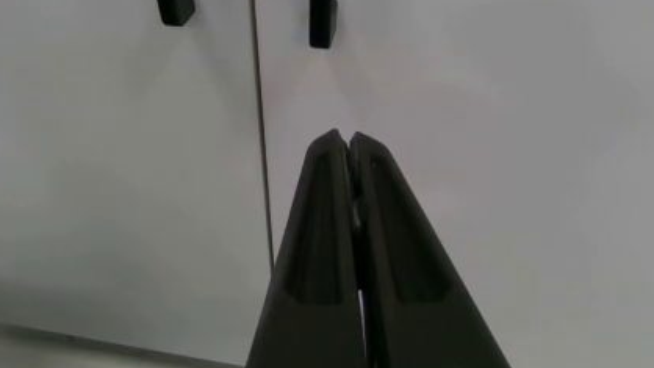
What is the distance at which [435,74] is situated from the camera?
28.2 cm

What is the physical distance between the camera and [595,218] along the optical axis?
1.143 feet

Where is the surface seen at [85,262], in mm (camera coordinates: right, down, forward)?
(-243, 78, 501)

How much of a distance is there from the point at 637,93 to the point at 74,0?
31.6 cm

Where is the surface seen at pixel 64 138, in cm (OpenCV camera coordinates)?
(-19.4, -3.3, 36.6)

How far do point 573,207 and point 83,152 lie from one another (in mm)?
352

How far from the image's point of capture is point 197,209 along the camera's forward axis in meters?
0.41

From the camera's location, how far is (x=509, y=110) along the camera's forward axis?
29.3 centimetres

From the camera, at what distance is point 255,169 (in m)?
0.36

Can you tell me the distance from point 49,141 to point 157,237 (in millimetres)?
122

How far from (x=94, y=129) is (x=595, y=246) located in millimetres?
368

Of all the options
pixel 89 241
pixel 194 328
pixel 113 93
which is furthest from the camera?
pixel 194 328

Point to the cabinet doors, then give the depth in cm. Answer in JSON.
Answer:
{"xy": [50, 163], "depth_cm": 39.0}

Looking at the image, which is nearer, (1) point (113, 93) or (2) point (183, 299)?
(1) point (113, 93)

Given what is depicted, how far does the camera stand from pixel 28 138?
1.219 feet

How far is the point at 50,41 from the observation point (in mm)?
302

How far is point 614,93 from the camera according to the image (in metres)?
0.28

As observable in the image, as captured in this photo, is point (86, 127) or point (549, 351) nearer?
point (86, 127)
